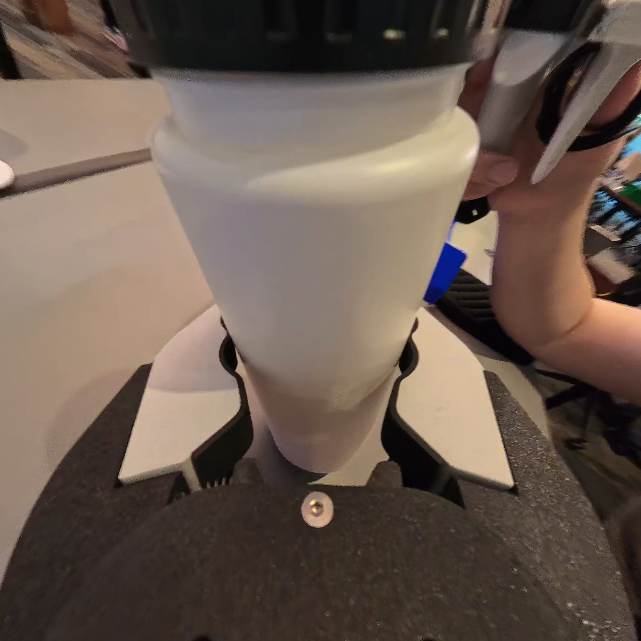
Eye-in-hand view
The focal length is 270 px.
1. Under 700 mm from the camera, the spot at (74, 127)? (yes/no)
Yes.
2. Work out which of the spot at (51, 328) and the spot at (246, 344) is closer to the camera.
Closer: the spot at (246, 344)
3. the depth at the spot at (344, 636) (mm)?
It's roughly 37 mm from the lens.
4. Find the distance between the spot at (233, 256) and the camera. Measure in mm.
Its depth is about 55 mm.
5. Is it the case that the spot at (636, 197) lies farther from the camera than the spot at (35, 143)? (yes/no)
Yes.
